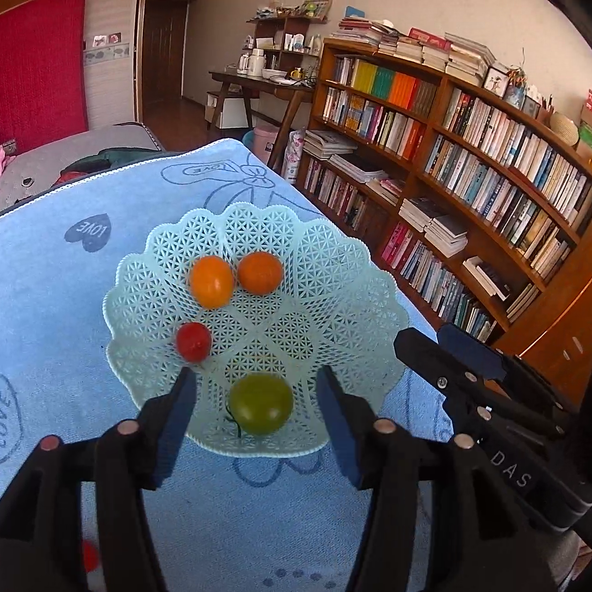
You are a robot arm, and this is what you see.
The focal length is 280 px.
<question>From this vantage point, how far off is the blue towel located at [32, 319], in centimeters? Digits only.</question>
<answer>20.8</answer>
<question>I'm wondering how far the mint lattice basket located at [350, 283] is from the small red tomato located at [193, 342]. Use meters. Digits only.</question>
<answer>0.142</answer>
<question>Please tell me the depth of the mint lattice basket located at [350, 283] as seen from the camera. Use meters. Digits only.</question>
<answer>0.237</answer>
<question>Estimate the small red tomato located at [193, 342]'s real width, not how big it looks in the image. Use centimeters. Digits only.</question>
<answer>2.7</answer>
